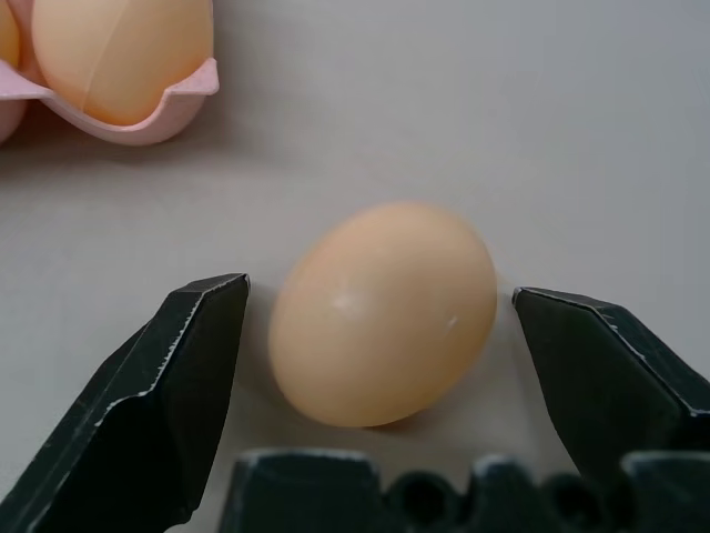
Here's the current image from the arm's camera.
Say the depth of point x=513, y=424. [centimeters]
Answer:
9.6
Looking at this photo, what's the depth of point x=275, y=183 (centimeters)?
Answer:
12.9
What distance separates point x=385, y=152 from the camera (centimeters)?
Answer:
13.9
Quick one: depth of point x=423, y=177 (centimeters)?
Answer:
13.5
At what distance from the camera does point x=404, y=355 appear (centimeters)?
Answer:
8.0
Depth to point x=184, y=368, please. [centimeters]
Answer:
6.4
